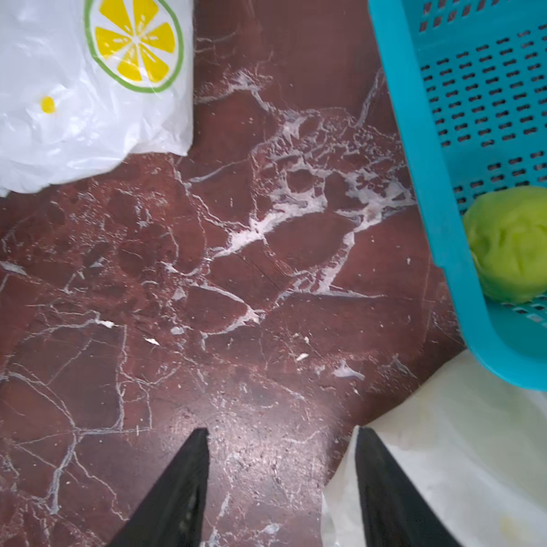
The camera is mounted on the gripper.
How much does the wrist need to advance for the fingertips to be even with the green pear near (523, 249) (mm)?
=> 105 millimeters
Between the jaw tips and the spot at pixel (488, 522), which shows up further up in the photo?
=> the jaw tips
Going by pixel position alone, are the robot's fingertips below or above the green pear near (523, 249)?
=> below
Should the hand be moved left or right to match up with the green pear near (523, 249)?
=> right
